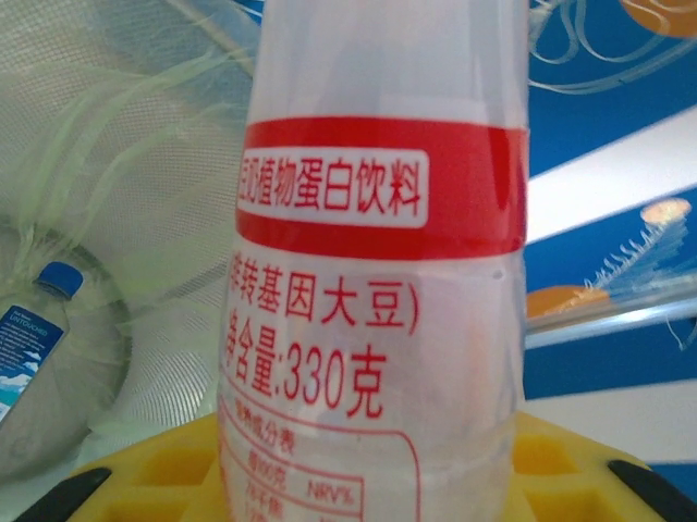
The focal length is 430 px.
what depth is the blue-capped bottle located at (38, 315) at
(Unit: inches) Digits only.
12.7

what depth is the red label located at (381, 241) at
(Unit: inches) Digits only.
2.2

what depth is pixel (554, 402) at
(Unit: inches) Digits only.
29.8

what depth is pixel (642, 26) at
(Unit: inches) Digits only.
13.1

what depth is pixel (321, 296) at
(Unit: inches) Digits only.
2.2

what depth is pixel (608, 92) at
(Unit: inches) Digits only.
15.1

